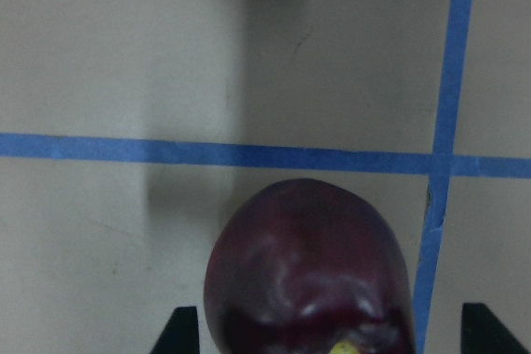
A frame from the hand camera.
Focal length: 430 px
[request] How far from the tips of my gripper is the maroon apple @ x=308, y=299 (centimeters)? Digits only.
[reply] 4.0
